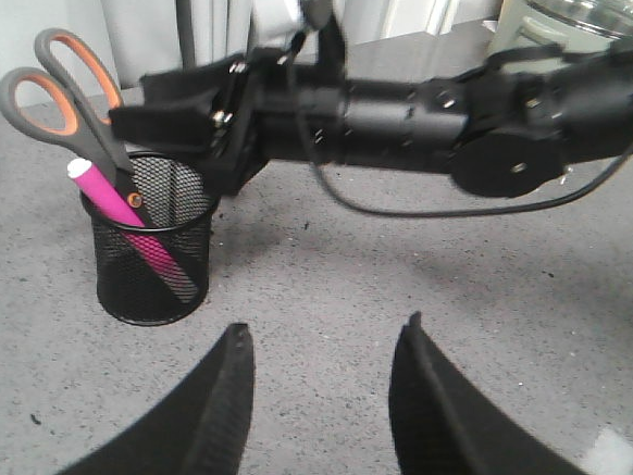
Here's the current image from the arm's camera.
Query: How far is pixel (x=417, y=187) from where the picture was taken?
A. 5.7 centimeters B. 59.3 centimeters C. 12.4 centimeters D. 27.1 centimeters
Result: B. 59.3 centimeters
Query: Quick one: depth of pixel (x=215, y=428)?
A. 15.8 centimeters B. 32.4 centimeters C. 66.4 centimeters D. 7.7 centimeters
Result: D. 7.7 centimeters
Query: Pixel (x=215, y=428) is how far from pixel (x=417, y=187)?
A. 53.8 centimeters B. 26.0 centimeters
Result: A. 53.8 centimeters
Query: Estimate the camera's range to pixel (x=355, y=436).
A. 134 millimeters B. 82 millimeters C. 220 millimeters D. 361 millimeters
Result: D. 361 millimeters
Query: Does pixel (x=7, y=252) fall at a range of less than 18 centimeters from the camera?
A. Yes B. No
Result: B. No
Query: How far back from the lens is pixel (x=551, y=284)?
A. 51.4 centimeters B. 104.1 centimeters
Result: A. 51.4 centimeters
